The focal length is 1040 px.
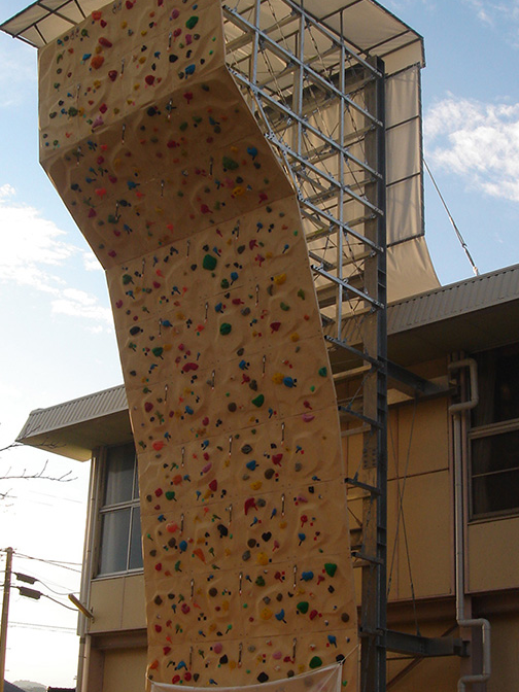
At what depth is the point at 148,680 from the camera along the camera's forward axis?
17324mm

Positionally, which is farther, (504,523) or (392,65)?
(392,65)

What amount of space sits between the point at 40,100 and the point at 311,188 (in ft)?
20.2

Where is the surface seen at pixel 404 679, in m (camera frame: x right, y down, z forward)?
(2.58, 5.94, 18.27)

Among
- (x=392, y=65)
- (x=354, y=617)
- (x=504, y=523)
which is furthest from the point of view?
(x=392, y=65)

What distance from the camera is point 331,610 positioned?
49.7ft

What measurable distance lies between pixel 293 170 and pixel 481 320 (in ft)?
13.8

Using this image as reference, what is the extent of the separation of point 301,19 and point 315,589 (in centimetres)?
1062

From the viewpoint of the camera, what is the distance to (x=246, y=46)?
20.9 m

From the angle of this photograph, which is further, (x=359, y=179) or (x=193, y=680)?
(x=359, y=179)

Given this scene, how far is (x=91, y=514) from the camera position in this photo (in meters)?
25.2

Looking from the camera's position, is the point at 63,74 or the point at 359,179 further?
the point at 359,179

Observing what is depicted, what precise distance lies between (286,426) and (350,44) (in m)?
8.77

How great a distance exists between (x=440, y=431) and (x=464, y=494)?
1473 millimetres

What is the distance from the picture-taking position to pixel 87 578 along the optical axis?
81.2ft

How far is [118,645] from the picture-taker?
23770mm

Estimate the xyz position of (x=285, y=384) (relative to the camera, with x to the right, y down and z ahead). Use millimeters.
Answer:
(406, 598, 16062)

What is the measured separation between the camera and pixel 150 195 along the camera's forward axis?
17.4 metres

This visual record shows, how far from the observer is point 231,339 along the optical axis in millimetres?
16772

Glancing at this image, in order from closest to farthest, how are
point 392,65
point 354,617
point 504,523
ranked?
point 354,617 → point 504,523 → point 392,65

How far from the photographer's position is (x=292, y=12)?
19957 millimetres

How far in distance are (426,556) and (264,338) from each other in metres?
5.29

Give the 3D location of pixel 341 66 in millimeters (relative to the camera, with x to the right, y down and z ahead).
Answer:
(1546, -5262, 19795)
